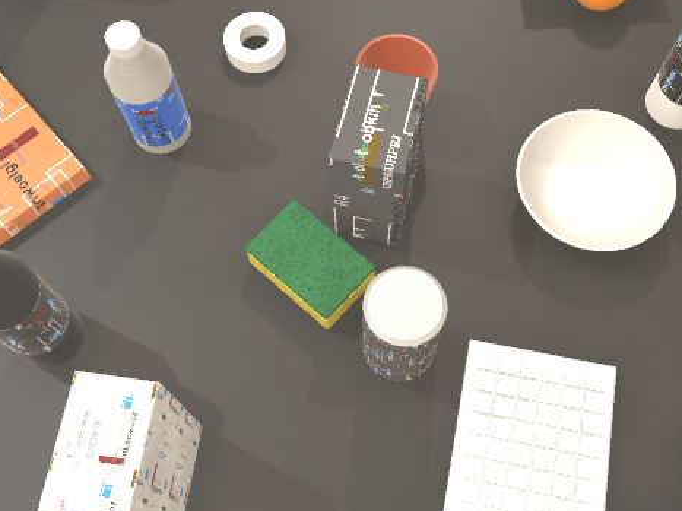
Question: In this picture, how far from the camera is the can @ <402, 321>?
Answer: 0.639 meters.

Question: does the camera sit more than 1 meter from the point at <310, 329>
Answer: No.

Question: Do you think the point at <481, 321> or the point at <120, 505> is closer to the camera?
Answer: The point at <120, 505>.

